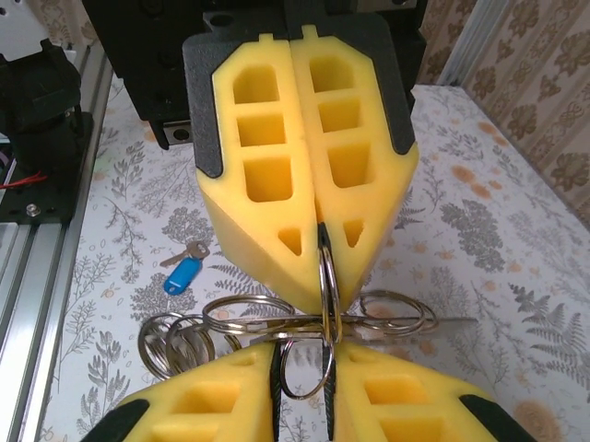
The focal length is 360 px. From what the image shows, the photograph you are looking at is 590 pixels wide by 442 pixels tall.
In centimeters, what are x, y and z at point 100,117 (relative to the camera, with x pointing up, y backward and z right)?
(15.2, -52.5, -28.9)

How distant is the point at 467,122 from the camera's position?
69.7cm

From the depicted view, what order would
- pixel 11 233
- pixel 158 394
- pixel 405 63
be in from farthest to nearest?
pixel 11 233, pixel 405 63, pixel 158 394

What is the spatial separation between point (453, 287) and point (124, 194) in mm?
416

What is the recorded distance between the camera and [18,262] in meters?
0.361

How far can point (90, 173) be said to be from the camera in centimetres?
45.3

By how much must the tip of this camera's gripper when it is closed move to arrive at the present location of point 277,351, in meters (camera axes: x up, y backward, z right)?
(0.005, 0.010, -0.006)

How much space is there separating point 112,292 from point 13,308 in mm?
85

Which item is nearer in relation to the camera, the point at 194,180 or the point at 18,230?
the point at 18,230

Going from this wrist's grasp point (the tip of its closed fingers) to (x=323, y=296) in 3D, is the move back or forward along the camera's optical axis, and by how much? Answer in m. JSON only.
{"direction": "back", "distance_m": 0.019}

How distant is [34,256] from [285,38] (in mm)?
396

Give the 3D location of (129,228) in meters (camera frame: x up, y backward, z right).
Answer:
(-0.009, -0.409, -0.192)

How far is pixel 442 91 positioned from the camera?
30.21 inches

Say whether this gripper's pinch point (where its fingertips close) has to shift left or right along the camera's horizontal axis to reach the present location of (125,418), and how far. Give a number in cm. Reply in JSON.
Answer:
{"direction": "left", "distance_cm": 2.9}

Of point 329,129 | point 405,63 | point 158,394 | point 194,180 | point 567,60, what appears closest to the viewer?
point 158,394

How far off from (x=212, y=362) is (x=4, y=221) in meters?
0.426

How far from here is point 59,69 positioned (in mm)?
357

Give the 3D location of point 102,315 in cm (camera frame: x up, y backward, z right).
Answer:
(-9.1, -34.1, -18.6)

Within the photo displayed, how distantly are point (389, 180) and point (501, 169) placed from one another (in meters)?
0.632

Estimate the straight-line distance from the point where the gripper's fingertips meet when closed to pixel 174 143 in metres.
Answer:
0.099

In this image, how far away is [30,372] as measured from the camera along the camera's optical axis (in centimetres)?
30.1

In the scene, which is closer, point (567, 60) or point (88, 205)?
point (88, 205)

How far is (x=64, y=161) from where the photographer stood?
426 millimetres

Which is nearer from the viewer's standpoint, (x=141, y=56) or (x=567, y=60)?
(x=141, y=56)

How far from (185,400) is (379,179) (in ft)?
0.194

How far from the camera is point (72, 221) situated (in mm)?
404

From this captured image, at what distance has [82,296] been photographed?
34.9 cm
